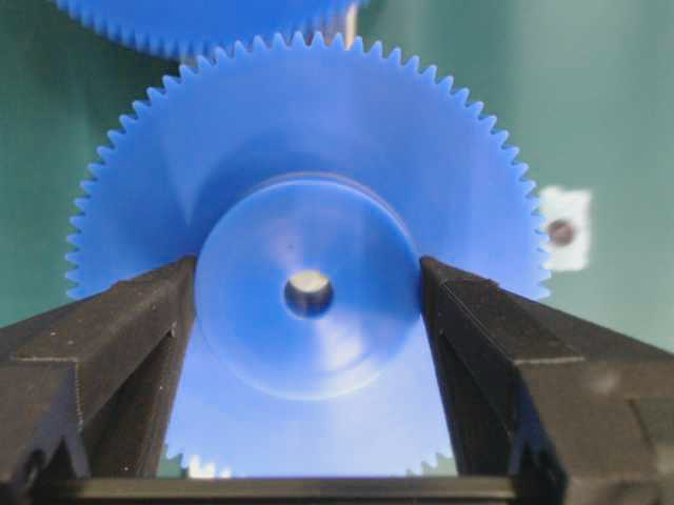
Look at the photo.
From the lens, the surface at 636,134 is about 25.0 cm away.
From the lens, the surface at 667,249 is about 25.3 cm away.
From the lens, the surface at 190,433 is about 16.8 cm away.
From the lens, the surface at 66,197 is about 26.6 cm away.
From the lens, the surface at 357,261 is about 15.6 cm away.
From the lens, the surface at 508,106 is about 25.0 cm away.
